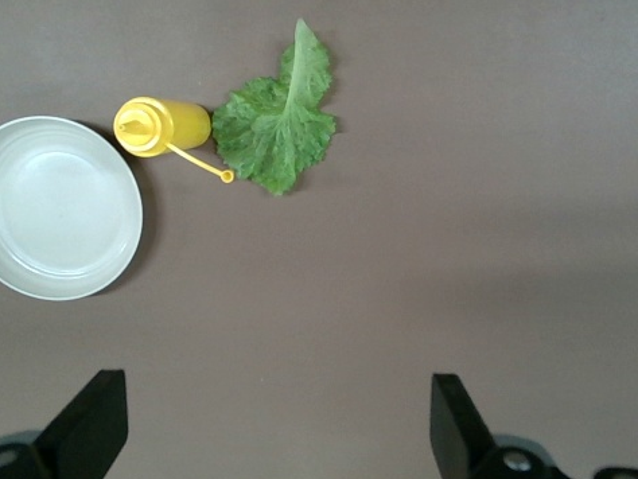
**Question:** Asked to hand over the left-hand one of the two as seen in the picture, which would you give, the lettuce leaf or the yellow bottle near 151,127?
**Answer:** the yellow bottle

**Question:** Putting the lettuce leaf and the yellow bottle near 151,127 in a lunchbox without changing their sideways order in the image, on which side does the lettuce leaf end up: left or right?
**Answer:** right

